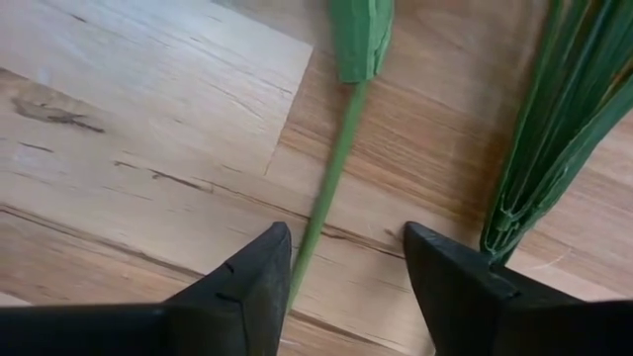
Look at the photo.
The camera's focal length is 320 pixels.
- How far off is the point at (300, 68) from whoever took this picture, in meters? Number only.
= 0.094
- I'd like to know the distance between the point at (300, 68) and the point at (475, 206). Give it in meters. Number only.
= 0.069
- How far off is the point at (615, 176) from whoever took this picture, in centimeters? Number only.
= 9.6
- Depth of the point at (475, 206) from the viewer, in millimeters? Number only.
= 102
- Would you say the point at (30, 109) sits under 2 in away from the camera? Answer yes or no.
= No.
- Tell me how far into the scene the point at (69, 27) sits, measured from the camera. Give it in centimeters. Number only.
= 9.6
